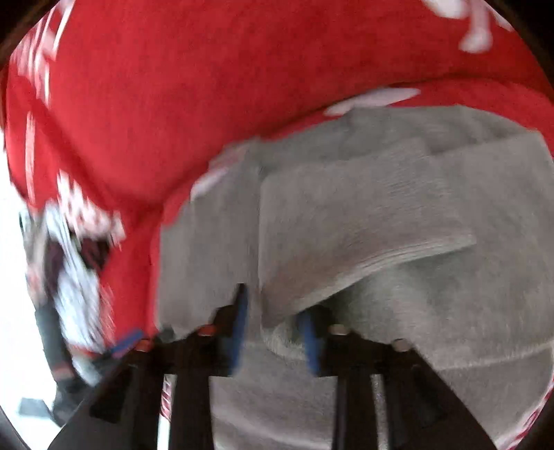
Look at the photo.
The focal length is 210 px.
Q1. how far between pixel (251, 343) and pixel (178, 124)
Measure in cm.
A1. About 21.1 centimeters

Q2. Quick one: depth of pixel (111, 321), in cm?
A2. About 43.5 centimeters

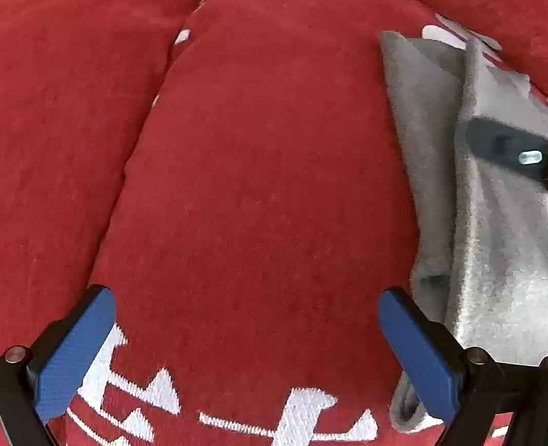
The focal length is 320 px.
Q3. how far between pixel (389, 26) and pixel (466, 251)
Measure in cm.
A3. About 17.6 centimeters

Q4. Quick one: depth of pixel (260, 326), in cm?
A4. About 14.5 centimeters

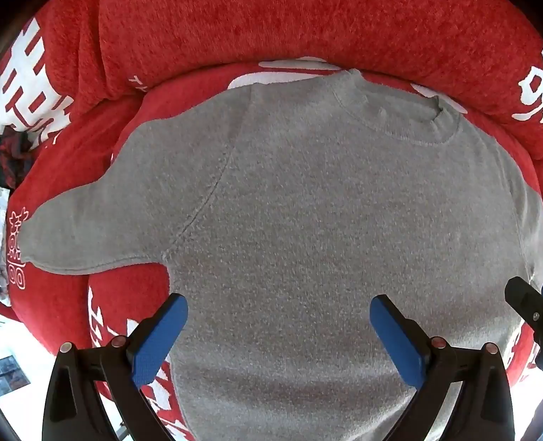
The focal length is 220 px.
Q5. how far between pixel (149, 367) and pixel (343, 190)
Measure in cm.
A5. About 15.8 centimeters

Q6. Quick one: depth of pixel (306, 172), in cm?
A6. About 16.0 centimeters

